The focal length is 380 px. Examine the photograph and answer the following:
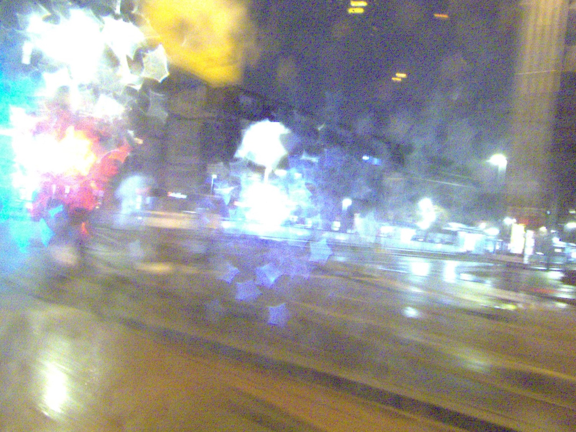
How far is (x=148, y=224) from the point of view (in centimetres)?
527

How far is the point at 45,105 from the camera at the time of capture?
661 cm

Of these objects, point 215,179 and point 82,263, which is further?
point 215,179

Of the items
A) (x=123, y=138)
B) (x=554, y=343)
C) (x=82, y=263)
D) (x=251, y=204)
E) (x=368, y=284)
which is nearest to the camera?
(x=554, y=343)

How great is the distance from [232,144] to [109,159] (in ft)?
43.3

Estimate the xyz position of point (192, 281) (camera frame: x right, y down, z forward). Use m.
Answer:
(-1.81, 1.20, 7.12)

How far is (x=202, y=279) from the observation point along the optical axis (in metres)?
7.42

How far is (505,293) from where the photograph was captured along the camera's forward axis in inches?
278

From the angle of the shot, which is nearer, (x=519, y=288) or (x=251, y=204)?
(x=519, y=288)

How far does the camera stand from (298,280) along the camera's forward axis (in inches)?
357

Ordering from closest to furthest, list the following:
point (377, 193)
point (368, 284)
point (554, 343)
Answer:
1. point (554, 343)
2. point (368, 284)
3. point (377, 193)

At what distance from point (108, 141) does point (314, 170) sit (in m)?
25.7

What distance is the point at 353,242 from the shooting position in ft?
97.4

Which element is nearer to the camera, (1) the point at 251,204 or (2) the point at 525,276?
(2) the point at 525,276

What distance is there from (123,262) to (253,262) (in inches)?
208

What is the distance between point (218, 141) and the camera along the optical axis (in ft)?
145

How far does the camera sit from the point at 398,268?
59.6ft

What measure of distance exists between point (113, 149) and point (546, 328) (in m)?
41.4

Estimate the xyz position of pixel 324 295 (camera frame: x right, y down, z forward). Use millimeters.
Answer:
(678, 1422, 7077)

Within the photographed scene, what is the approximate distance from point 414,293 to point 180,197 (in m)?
6.79

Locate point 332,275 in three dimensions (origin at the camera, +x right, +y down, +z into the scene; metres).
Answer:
(1.34, 1.74, 11.59)

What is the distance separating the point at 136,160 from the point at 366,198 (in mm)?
40350

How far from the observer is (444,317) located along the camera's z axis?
21.5 ft
